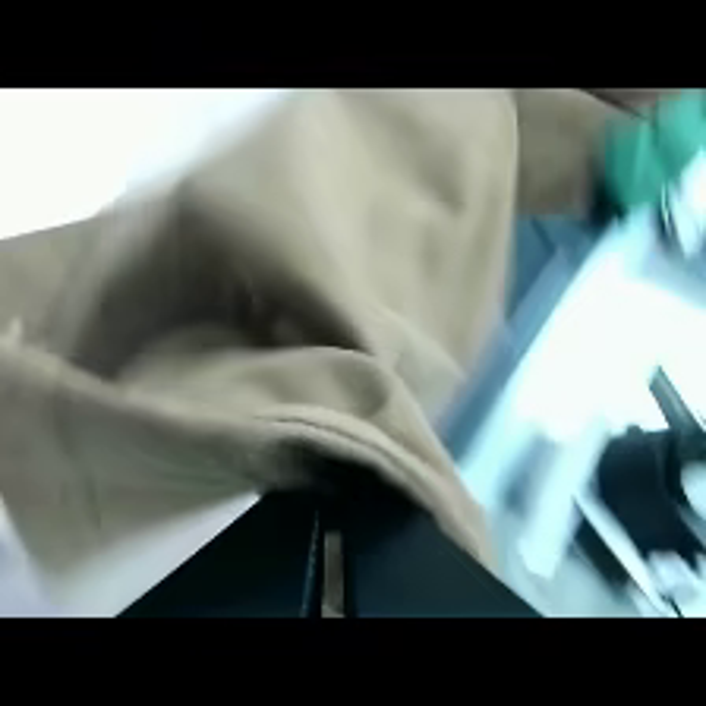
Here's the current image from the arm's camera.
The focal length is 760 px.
Q: how about pixel 622,291, is it farther than 51 centimetres from the camera
True or false?
A: true
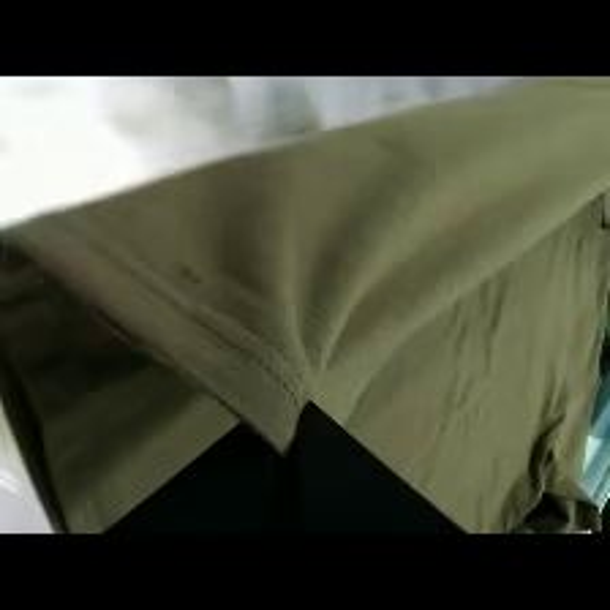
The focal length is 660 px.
Q: how about pixel 260,121, is it farther than 20 centimetres from the camera
True or false?
A: true
